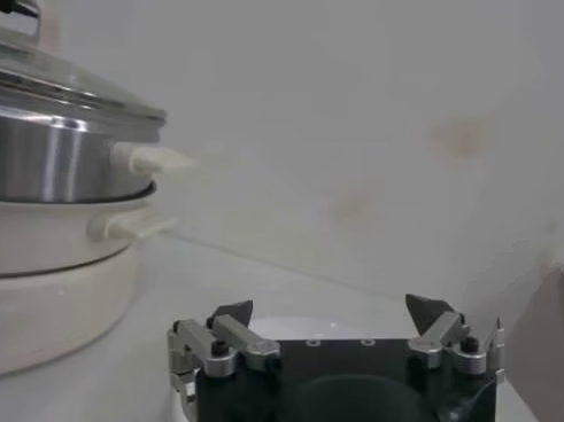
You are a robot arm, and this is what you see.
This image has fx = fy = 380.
> I'd like the distance from the camera to the spot at [131, 271]. (Unit: centimeters)
41.1 cm.
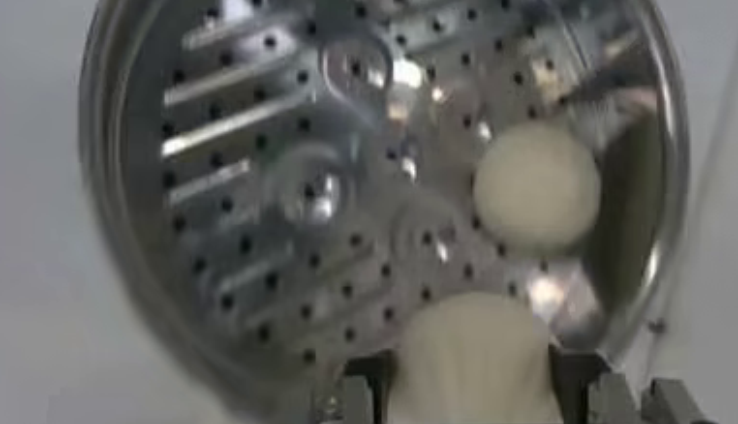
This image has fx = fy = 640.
> I'd like the distance from the camera to the spot at [349, 273]. (Unit: centimeters)
35.4 cm.
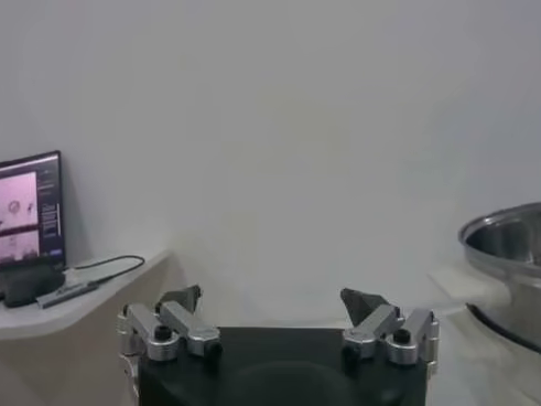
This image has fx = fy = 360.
> I'd like the distance from the camera to the spot at [239, 137]. (Unit: centimeters)
73.6 cm.
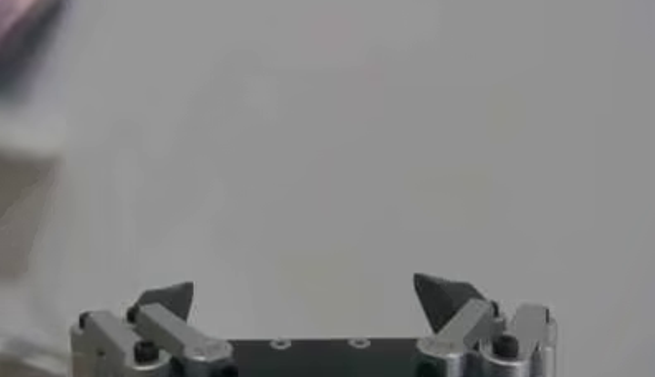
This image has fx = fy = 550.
> I'd like the distance from the camera to the spot at [164, 182]. (Unit: centimeters)
76.5 cm.
